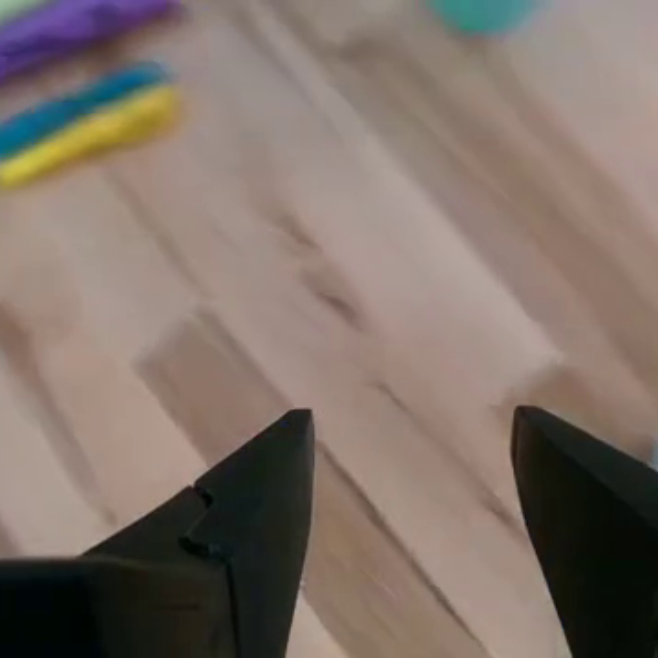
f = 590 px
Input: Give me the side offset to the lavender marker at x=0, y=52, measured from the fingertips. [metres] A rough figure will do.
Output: left 0.16m
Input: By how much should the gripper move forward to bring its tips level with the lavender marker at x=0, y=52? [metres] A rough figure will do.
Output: about 0.17m
